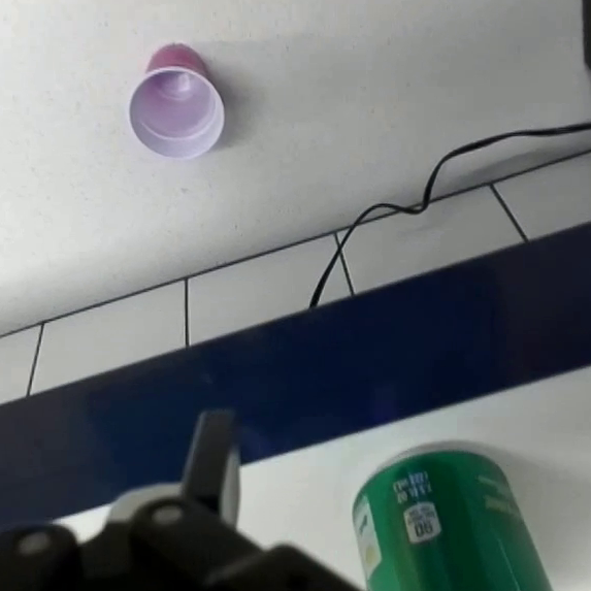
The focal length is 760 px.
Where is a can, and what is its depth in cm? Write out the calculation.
Location: (451, 523)
Edge pixels: (355, 531), (523, 518)
Size in pixels = sqrt((523 - 355)**2 + (531 - 518)**2) = 169 px
Physical size ~ 5.5 cm
Depth = focal length * physical size / size in pixels = 760 * 5.5 / 169 = 24.7 cm
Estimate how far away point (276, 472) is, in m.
0.262
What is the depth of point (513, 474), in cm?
27.6
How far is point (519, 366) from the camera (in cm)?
25.6
